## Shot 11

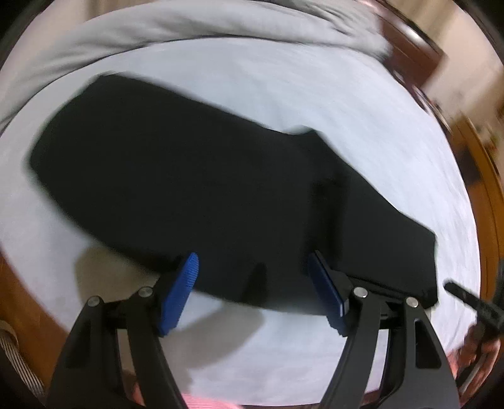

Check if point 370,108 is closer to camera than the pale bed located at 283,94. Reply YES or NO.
NO
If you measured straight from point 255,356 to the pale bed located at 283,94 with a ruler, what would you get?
About 39.4 centimetres, straight-line.
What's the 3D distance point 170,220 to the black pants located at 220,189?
Around 5.6 centimetres.
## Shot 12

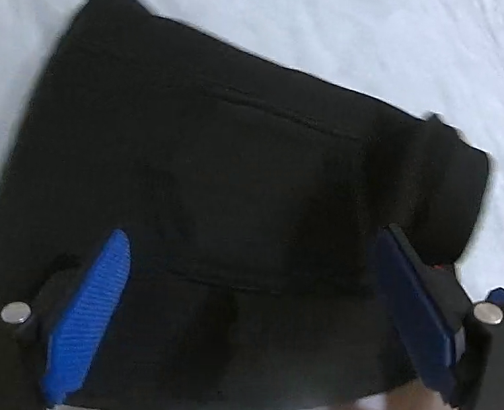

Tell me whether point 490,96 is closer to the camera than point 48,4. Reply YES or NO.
NO
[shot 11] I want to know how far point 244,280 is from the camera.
16.4 centimetres, roughly.
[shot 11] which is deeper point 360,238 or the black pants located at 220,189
Point 360,238 is further away.
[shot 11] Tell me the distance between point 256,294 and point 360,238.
Approximately 14.4 centimetres.
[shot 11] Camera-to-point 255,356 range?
Estimated at 14.5 centimetres.
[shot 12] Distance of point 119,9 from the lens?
21.7 centimetres from the camera.
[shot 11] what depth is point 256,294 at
Around 16.3 centimetres.
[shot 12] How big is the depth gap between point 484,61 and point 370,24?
Point 484,61 is 12.4 centimetres farther back.
